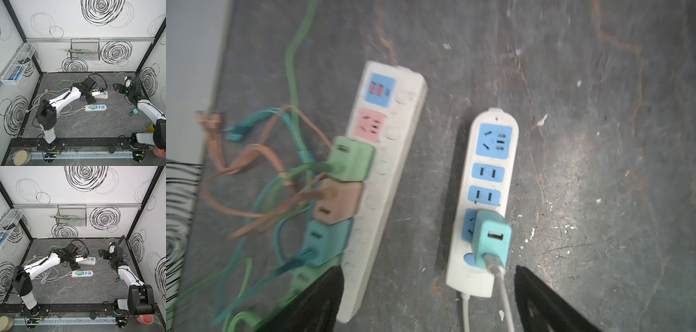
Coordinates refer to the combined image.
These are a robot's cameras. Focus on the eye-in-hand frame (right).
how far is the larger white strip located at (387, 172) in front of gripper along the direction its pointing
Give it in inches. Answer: 5.4 inches along the approach axis.
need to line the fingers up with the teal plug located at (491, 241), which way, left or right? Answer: Should be right.
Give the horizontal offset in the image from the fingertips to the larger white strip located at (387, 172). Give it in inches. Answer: 1.9 inches to the left to line up with the larger white strip located at (387, 172).
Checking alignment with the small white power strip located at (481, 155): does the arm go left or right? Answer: Hmm, right.
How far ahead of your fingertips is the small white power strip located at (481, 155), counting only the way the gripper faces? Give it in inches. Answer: Something like 5.0 inches.
